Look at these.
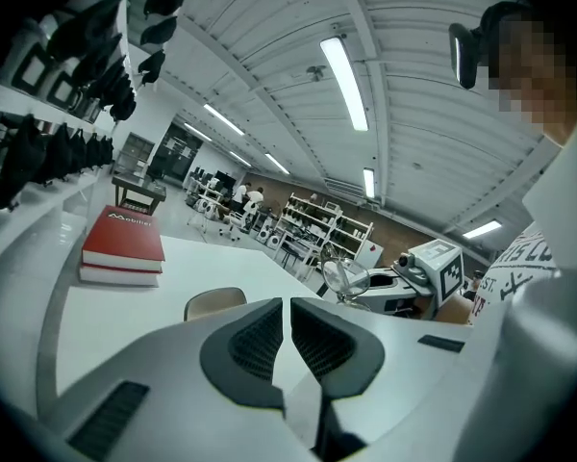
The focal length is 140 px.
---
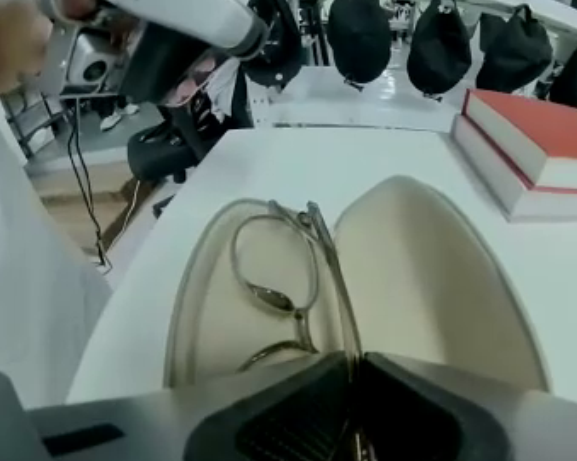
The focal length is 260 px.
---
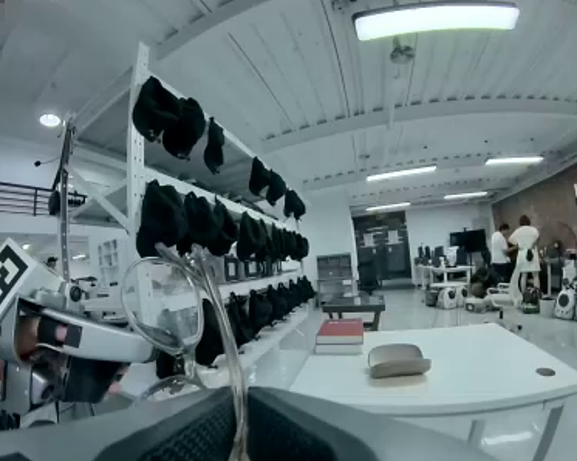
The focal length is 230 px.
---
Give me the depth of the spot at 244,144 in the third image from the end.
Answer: Around 4.19 m
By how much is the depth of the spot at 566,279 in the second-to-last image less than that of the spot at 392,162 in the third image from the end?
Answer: 2.19 m
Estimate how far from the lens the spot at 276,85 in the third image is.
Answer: Around 2.29 m
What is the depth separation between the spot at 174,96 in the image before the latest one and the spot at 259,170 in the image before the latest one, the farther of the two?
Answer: Around 0.09 m
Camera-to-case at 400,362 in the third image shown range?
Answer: Around 0.53 m
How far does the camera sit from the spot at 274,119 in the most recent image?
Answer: Around 2.89 m
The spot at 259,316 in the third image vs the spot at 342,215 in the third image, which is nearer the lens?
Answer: The spot at 259,316 in the third image
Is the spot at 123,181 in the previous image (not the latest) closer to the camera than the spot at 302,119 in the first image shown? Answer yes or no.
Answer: Yes
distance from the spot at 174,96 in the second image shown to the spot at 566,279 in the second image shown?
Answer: Around 0.33 m
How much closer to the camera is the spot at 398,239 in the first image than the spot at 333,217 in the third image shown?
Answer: 1.96 m
